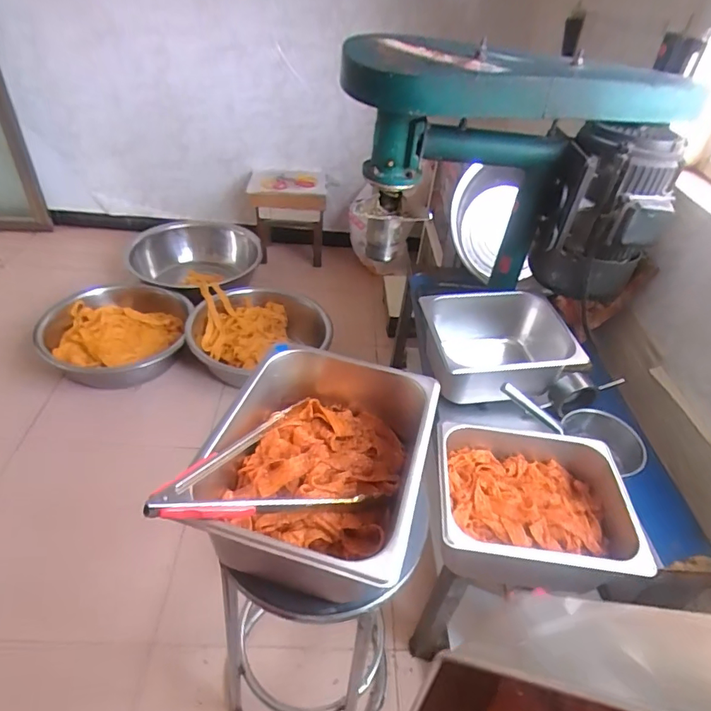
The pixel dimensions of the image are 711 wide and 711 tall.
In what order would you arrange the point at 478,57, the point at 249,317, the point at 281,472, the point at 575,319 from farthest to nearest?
1. the point at 249,317
2. the point at 575,319
3. the point at 478,57
4. the point at 281,472

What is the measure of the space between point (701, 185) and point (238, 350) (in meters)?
1.511

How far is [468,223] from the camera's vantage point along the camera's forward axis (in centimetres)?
157.8

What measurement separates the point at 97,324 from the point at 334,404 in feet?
4.705

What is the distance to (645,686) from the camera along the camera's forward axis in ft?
0.702

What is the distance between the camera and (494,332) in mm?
1249

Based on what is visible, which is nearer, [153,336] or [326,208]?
[153,336]

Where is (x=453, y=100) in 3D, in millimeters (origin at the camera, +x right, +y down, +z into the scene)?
(193, -502, 960)

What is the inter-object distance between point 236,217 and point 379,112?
157.1 cm

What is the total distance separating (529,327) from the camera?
4.073 feet

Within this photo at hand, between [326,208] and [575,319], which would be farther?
[326,208]

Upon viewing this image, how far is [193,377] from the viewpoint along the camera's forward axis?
1.820 metres

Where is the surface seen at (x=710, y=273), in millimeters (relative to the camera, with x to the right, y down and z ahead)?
(758, -176, 1042)

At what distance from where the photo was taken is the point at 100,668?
1056 millimetres

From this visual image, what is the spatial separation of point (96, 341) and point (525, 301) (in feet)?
4.834

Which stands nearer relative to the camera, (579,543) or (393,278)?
(579,543)

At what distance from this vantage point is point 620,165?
1.020 m

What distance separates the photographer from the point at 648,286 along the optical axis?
1232 millimetres

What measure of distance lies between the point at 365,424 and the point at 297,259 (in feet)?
5.992

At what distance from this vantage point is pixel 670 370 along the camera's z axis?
1.141 metres

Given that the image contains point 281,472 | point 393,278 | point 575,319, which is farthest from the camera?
point 393,278

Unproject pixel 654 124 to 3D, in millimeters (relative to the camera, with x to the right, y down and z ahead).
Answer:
(644, -497, 1051)

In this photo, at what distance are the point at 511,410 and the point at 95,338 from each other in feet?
4.884
